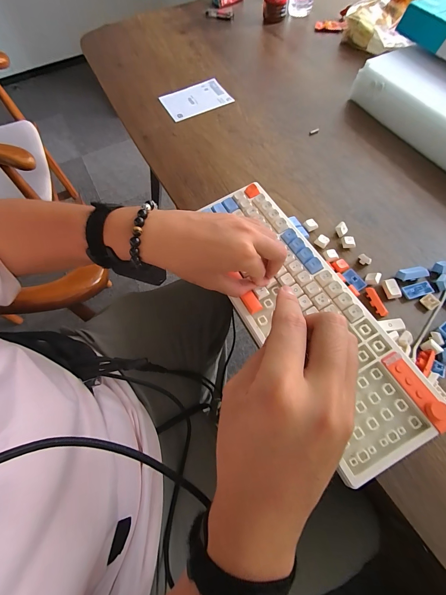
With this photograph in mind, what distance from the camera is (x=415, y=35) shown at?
0.55m

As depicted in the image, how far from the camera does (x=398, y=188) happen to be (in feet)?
1.53

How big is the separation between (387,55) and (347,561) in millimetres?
927

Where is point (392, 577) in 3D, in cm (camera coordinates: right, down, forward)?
(66.0, 108.8, 105.5)

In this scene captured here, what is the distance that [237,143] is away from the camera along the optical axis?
54.2 centimetres

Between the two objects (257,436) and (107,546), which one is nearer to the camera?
(257,436)

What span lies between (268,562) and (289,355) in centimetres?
12.3

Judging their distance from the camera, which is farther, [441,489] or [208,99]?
[208,99]

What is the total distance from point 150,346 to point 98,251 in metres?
0.28

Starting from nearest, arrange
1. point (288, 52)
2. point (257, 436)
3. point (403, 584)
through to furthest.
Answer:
point (257, 436) → point (288, 52) → point (403, 584)

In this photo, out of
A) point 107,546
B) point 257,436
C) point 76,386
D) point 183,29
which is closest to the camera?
point 257,436

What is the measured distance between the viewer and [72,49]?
204.8 centimetres

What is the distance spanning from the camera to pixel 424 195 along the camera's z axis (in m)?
0.46

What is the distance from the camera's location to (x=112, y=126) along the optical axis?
6.039 ft

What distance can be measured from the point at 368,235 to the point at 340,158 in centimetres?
18.3

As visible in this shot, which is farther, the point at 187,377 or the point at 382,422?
the point at 187,377

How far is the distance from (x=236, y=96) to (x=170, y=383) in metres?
0.64

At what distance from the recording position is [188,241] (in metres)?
0.27

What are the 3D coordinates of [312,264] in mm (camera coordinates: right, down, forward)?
(122, -44, 367)

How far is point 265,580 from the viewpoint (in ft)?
0.53

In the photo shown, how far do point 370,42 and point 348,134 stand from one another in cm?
33.0

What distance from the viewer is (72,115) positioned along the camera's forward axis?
1910mm

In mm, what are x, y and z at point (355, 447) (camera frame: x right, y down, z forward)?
(140, 159, 287)
